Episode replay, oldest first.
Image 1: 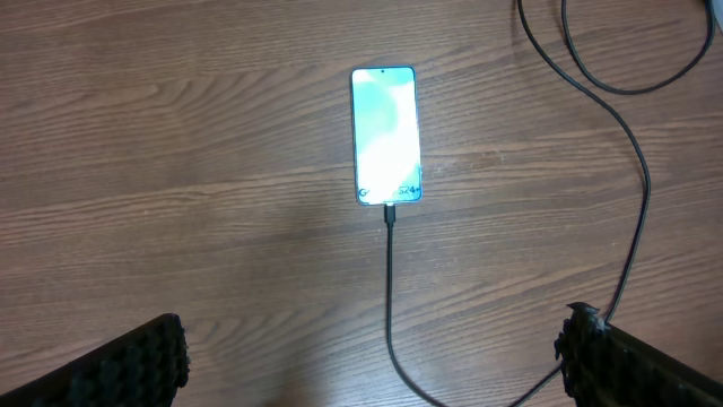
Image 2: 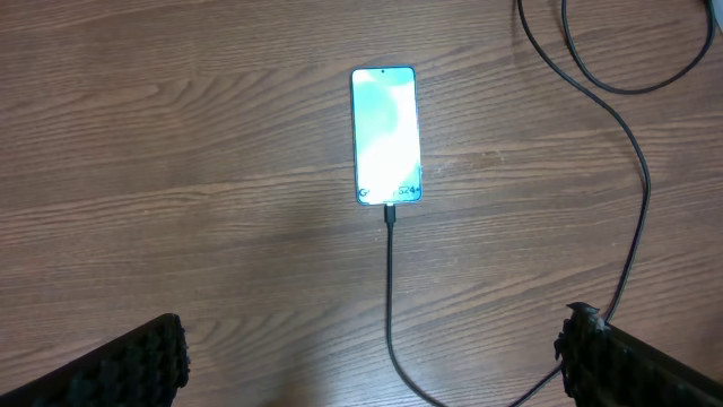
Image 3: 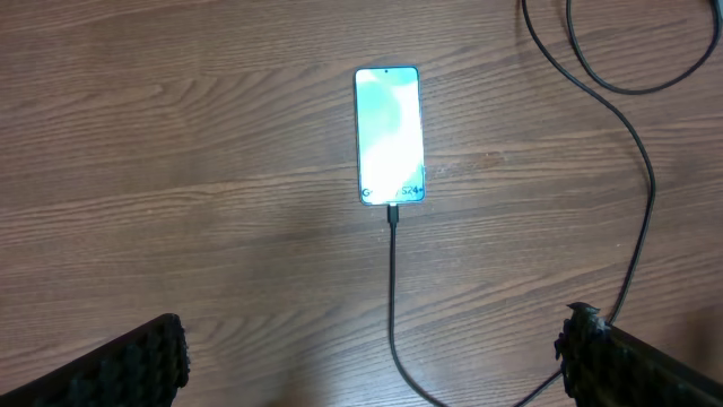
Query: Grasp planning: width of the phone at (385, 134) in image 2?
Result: 2.9 inches.
